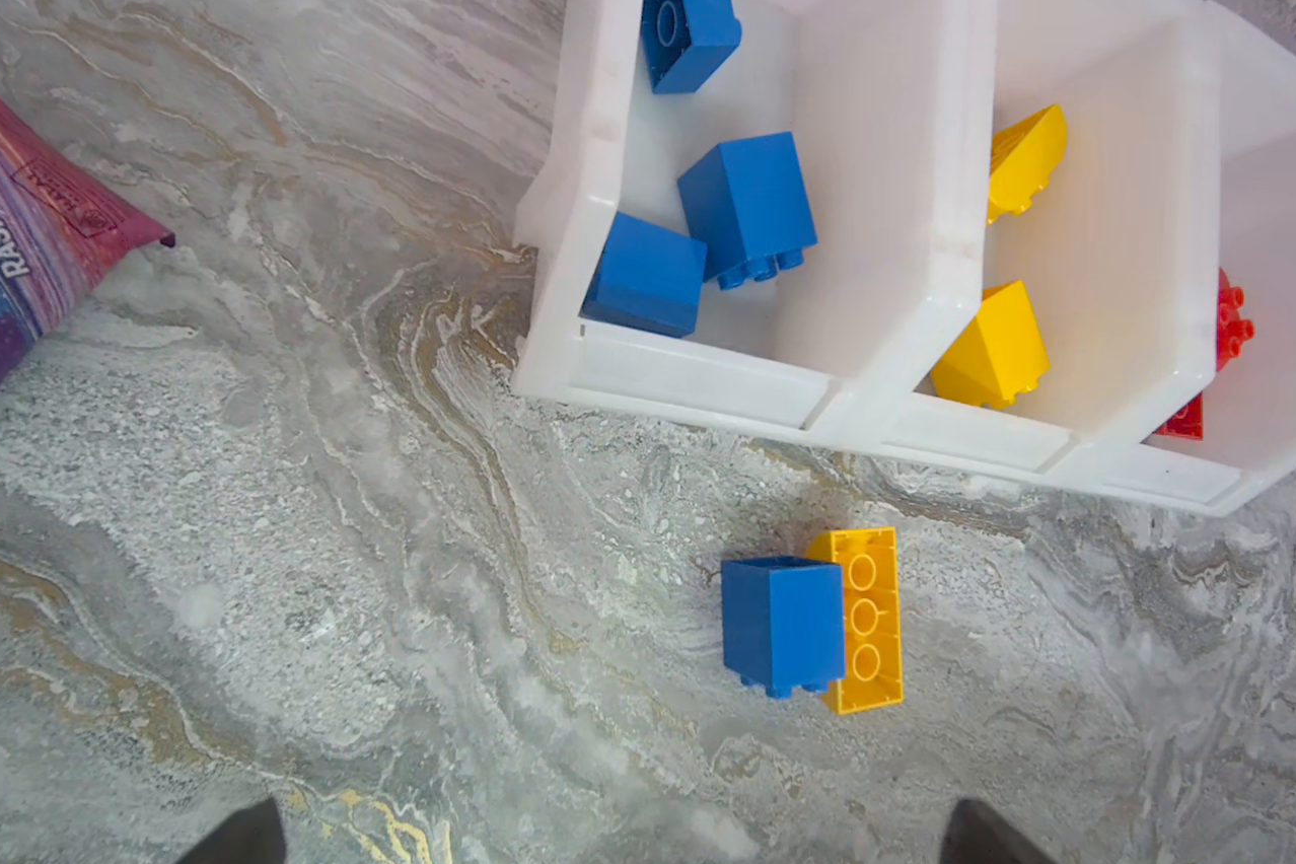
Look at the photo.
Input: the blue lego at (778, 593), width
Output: Somewhere near 4.3 cm.
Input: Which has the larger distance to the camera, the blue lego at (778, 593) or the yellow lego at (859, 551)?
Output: the yellow lego
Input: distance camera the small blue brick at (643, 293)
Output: Looks like 23.6 cm.
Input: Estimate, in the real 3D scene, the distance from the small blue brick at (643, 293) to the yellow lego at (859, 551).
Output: Just about 12.9 cm.
